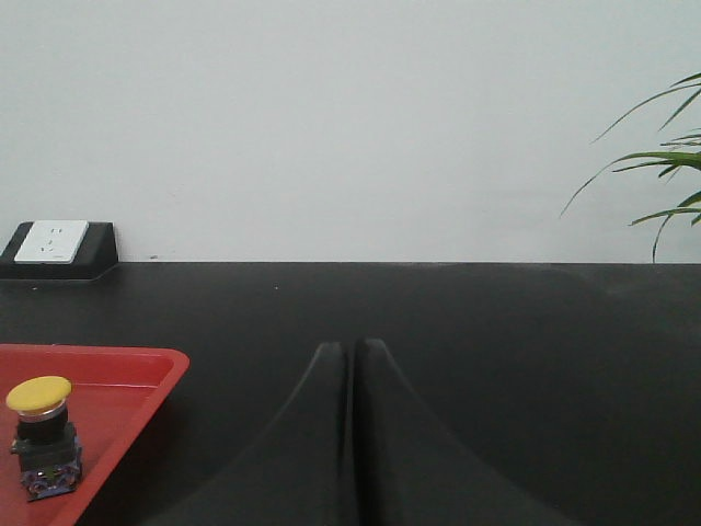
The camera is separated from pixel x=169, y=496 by 37.7 cm.
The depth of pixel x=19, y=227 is 87.7 cm.
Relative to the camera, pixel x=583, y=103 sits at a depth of 83.9 cm.
